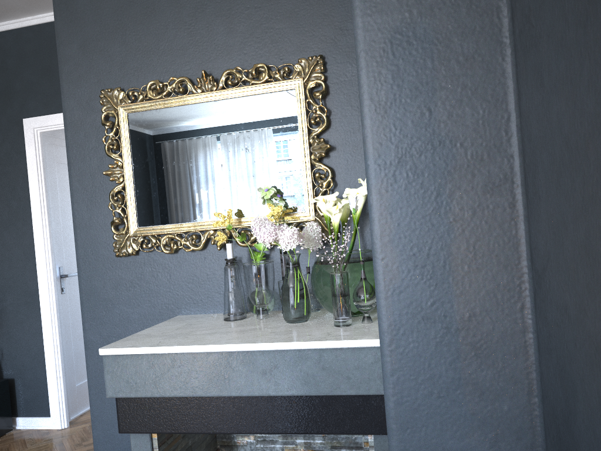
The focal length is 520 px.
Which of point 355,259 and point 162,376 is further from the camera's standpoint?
point 355,259

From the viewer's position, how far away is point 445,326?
1040 millimetres

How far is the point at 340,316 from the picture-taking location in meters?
1.77

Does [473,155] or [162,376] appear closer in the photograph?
[473,155]

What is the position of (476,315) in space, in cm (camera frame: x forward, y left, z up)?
(103, -35, -16)

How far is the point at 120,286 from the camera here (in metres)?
2.42

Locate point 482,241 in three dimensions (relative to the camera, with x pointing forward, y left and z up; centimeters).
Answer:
(102, -36, -2)

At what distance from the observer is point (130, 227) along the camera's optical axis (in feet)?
7.76

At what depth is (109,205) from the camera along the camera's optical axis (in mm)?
2377

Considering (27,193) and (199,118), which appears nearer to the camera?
(199,118)

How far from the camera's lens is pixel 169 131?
2.32 metres

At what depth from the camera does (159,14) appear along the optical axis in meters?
2.33

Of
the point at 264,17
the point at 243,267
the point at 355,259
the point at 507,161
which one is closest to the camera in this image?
the point at 507,161

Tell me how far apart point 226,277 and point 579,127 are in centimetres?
162

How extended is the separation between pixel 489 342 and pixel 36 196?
3616 millimetres

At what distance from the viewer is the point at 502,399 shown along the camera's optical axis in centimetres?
102

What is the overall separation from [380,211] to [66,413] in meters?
3.62

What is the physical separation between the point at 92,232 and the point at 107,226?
86 millimetres

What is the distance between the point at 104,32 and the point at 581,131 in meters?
2.30

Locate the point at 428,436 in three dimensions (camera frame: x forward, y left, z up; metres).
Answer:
(1.05, -0.26, -0.41)

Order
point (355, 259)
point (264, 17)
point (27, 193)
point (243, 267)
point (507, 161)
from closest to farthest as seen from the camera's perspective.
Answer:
1. point (507, 161)
2. point (355, 259)
3. point (243, 267)
4. point (264, 17)
5. point (27, 193)

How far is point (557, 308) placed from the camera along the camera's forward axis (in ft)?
2.70

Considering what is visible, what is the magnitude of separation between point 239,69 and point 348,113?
507 mm
